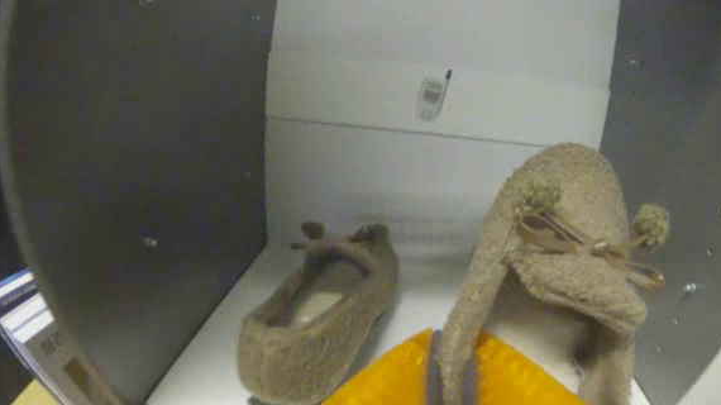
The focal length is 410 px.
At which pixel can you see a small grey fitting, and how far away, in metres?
(431, 96), 0.374 metres

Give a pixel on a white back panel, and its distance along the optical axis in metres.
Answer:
(443, 13), 0.344 metres

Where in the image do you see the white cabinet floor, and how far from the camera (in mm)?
[204,372], 248 mm

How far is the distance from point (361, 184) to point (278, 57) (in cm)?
16.7

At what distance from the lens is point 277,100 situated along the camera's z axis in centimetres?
39.8

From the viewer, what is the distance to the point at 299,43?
0.376 m

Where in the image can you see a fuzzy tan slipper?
[563,255]

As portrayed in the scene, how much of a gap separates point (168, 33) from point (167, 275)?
17.7cm

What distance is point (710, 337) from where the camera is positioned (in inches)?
6.44

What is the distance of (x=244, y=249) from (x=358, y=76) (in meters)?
0.220

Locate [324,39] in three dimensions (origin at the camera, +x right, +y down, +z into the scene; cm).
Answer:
(-4.1, -17.6, 37.1)

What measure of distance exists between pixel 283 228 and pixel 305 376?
10.24 inches

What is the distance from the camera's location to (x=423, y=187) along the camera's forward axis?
1.350 ft

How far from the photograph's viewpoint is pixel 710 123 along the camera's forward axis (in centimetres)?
18.4

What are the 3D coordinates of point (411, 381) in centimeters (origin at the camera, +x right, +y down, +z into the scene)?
(1.2, 6.0, 11.0)

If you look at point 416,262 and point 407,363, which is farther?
point 416,262

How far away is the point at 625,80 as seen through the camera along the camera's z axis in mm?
303

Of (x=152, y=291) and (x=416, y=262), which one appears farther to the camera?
(x=416, y=262)

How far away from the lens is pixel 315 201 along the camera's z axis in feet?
1.433

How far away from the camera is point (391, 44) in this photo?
1.190 ft

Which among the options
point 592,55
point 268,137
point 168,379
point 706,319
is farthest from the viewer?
point 268,137
